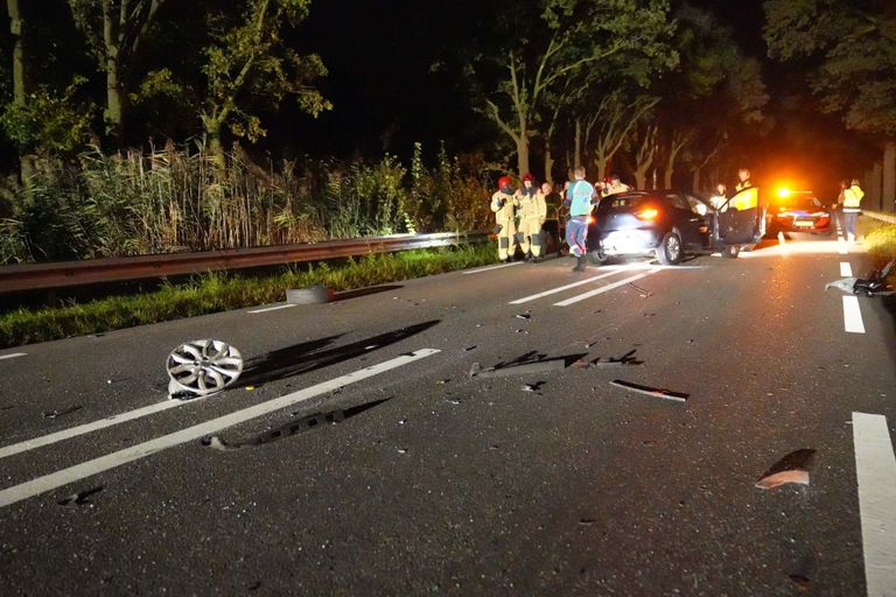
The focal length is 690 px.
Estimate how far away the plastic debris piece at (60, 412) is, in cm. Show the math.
Opposite edges: (42, 416), (81, 407)
Actual size ~ 27.0 cm
Size in the image = sqrt((81 - 42)**2 + (416 - 407)**2) = 40 px
Distance from the camera = focal length * actual size / size in the image = 690 * 27.0 / 40 = 465.8 cm
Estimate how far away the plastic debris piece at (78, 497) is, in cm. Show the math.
Opposite edges: (57, 503), (104, 489)
Actual size ~ 23.0 cm
Size in the image = sqrt((104 - 57)**2 + (503 - 489)**2) = 49 px
Distance from the camera = focal length * actual size / size in the image = 690 * 23.0 / 49 = 323.9 cm
